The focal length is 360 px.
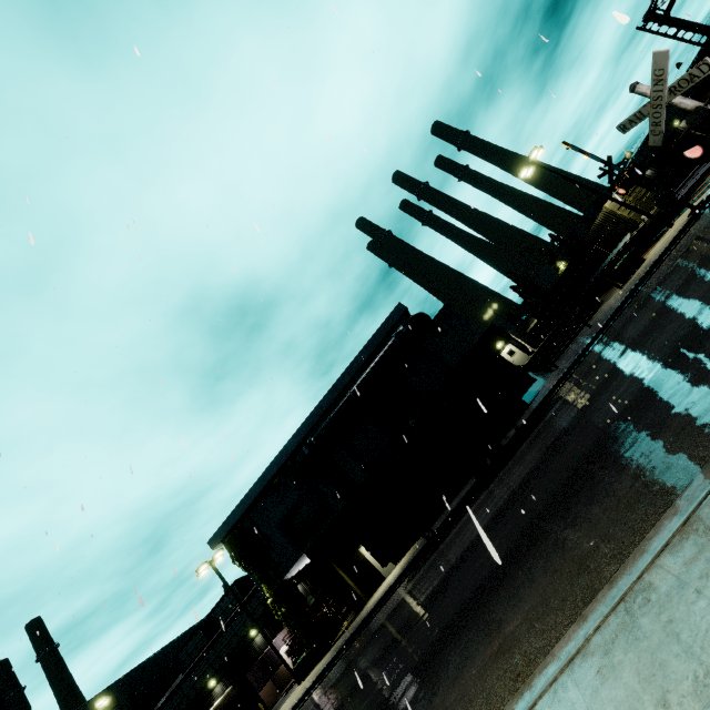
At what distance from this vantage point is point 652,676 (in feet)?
8.19

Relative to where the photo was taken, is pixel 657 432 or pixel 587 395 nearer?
pixel 657 432

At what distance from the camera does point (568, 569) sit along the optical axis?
5047mm

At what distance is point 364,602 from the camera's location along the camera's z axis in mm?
22312

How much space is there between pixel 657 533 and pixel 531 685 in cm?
193

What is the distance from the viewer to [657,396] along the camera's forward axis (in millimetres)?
6609

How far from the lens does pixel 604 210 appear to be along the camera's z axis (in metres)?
25.5

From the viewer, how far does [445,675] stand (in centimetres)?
611

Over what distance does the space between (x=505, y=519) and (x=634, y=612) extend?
7.18 meters

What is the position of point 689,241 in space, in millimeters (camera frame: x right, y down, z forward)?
(14251, -4845, 15125)

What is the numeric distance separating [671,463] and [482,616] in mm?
4253

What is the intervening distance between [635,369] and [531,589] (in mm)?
6398

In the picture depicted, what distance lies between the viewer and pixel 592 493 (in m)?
6.10

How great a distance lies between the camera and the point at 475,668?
5.38 metres

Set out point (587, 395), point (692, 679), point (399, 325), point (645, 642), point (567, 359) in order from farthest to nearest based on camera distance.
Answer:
point (399, 325) → point (567, 359) → point (587, 395) → point (645, 642) → point (692, 679)

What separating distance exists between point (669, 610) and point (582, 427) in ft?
24.7

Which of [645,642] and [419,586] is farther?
[419,586]

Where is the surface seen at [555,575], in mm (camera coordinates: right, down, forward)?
(2968, 3264, 5262)

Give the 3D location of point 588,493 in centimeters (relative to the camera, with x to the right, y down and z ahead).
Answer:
(412, 243, 626)

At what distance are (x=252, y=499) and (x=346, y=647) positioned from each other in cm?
1084

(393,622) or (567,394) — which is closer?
(393,622)

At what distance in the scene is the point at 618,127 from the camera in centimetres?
441

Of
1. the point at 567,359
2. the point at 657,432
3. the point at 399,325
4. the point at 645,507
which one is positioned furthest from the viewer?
the point at 399,325
